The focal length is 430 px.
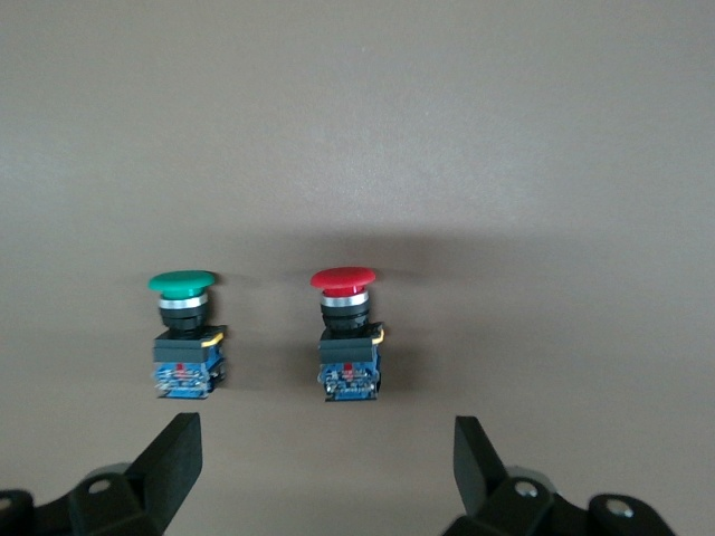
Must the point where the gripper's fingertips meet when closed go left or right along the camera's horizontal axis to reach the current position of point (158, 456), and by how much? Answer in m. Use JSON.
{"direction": "left", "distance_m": 0.046}

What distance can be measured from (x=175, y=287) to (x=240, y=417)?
10.5cm

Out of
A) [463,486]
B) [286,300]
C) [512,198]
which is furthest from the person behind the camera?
[286,300]

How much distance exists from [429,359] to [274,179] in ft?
0.50

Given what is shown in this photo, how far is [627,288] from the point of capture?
0.863 feet

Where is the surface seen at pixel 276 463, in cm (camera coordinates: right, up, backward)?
(-5.9, -13.7, -30.3)

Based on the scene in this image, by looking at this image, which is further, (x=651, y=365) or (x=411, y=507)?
(x=411, y=507)

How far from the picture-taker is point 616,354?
26.9 cm

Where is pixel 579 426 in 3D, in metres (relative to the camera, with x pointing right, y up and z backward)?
(0.142, -0.101, -0.278)

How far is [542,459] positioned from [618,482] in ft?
0.17

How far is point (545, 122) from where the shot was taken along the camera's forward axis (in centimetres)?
25.4

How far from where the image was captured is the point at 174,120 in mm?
275

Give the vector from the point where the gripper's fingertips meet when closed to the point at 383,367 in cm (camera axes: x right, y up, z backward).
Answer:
(2.6, -0.5, -12.2)

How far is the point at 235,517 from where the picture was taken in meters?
0.31

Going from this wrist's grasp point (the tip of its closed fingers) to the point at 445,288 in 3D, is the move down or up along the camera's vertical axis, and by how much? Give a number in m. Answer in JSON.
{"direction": "up", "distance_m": 0.048}

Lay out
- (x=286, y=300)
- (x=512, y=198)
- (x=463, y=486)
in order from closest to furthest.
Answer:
1. (x=463, y=486)
2. (x=512, y=198)
3. (x=286, y=300)

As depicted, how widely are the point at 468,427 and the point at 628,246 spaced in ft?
0.62

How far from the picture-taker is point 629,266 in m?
0.26

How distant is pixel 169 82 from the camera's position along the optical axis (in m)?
0.27

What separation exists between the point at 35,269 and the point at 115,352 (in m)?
0.08

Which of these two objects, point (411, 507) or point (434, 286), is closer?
point (434, 286)

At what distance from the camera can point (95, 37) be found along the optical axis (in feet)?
0.89

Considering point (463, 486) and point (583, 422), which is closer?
point (463, 486)

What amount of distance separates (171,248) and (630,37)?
30.7cm

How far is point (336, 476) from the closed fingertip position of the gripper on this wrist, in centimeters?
16.0

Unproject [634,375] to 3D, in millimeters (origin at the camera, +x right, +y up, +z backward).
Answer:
(172, -67, -270)

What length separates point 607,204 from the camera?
0.26 metres
